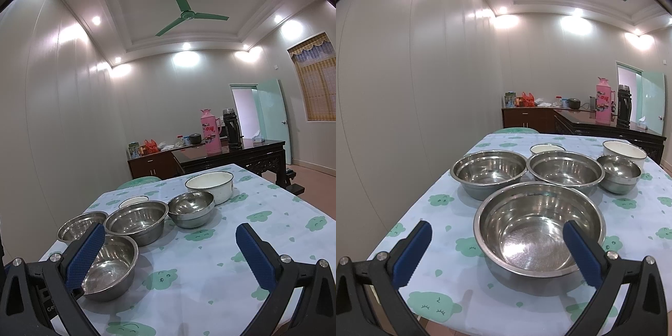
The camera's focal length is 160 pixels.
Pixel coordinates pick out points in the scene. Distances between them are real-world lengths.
* **the spot at pixel (531, 262) / the spot at pixel (490, 286) distance:** 6cm
* **farther from camera (the spot at pixel (533, 118) vs the spot at pixel (490, 286)):** the spot at pixel (533, 118)
* **the spot at pixel (572, 96) depth estimate:** 273cm
* **z offset the spot at pixel (609, 210) from the spot at pixel (531, 262):** 8cm
* **depth reading for the spot at pixel (597, 59):** 226cm
* **the spot at pixel (489, 65) observed depth:** 187cm
* **Distance (the spot at pixel (533, 118), the spot at pixel (572, 96)):** 100cm
